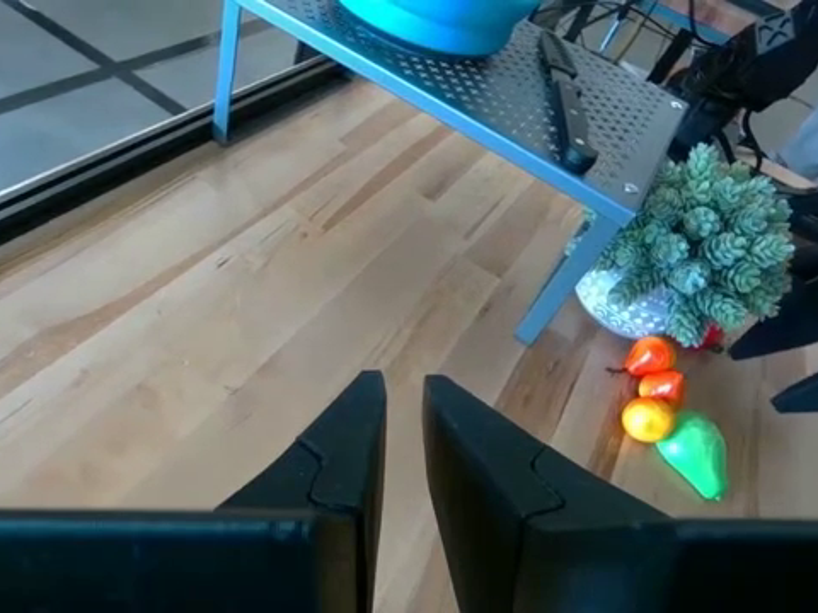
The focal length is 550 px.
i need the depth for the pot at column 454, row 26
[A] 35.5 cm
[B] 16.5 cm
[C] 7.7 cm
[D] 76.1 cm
A
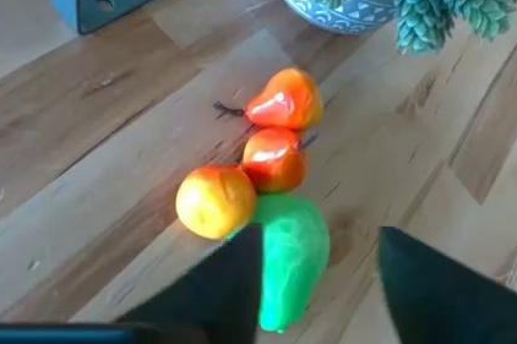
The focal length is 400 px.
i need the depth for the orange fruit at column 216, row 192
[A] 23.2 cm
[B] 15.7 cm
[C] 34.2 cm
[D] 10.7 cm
B
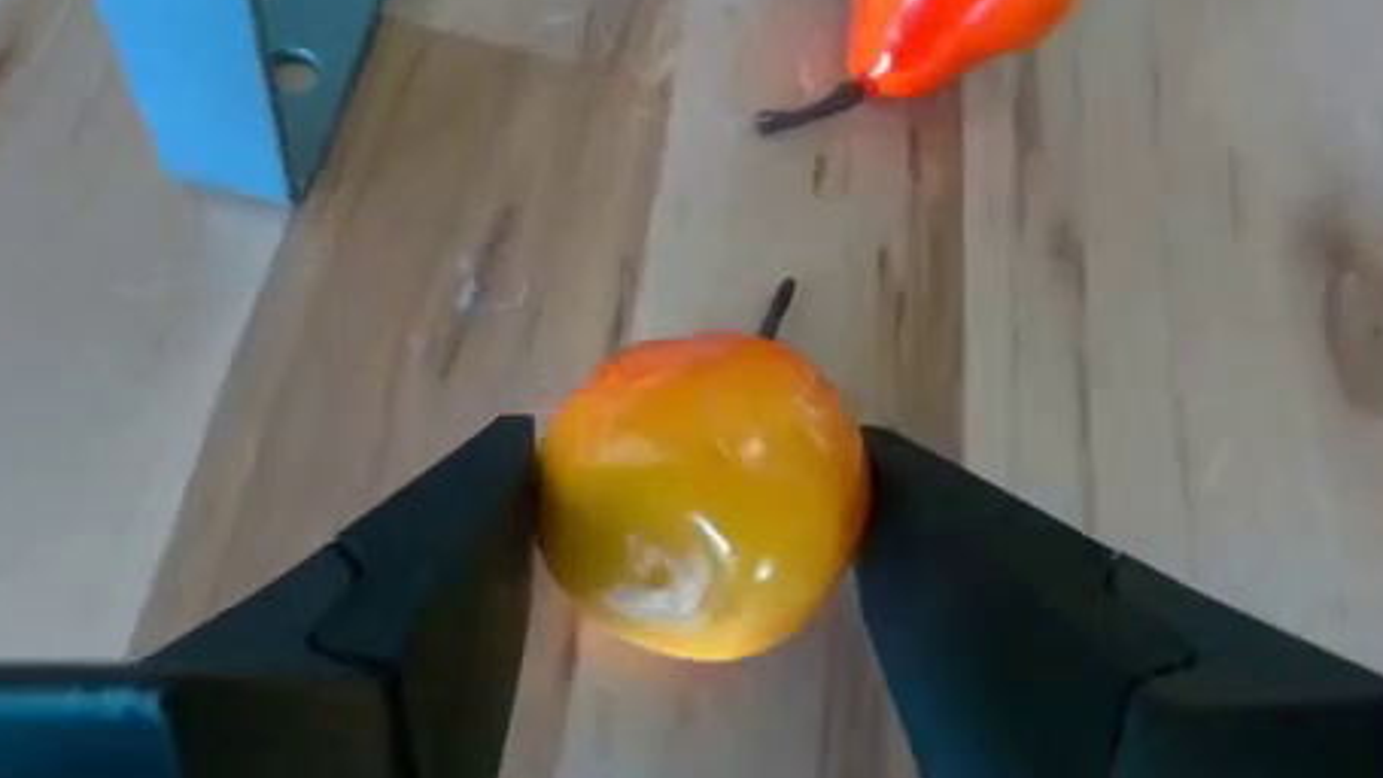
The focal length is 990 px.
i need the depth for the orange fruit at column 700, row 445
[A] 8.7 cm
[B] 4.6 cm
A
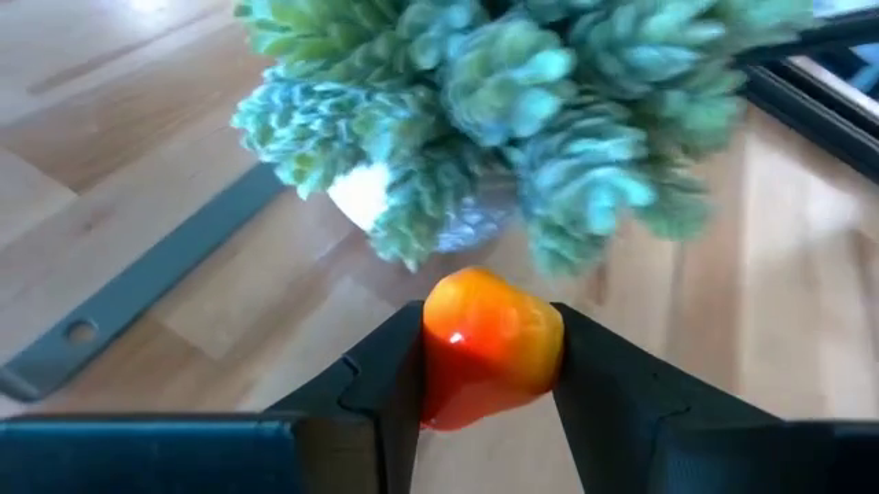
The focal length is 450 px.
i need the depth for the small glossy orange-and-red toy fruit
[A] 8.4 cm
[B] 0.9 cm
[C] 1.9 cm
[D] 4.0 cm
A
